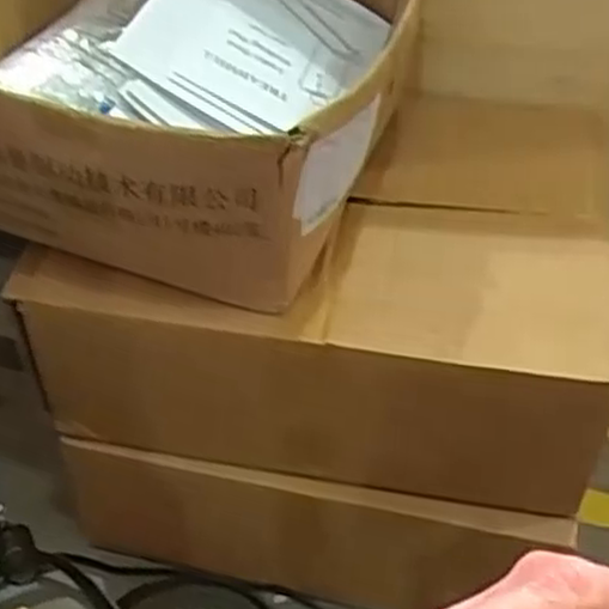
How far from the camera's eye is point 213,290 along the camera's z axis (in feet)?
2.088

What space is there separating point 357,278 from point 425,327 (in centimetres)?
6.6

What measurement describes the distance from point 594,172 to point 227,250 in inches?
16.73

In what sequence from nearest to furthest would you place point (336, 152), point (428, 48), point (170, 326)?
point (336, 152) → point (170, 326) → point (428, 48)

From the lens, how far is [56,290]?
64.8 centimetres

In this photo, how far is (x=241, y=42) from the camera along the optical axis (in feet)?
2.219

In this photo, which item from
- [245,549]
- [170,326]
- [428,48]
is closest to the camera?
[170,326]

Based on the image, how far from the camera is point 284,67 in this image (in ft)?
2.231

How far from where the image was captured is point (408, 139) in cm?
78.9

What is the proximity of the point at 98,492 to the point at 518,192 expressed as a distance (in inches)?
19.07

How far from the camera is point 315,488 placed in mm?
725

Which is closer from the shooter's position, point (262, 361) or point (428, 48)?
point (262, 361)

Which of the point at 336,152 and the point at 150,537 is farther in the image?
the point at 150,537

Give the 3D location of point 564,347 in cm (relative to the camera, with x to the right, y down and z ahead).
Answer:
(18.2, 3.0, 63.0)

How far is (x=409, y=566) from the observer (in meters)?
0.736

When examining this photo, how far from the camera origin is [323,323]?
62.8cm

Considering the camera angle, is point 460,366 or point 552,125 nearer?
point 460,366

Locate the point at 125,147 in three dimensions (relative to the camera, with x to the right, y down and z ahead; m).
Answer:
(-0.111, -0.097, 0.536)

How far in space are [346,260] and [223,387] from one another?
0.454ft

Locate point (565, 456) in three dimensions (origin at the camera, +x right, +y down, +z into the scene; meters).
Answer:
(0.190, 0.111, 0.655)

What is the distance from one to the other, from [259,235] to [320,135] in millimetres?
84

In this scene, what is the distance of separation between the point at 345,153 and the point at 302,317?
0.121 m

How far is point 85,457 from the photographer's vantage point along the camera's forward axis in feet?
2.487
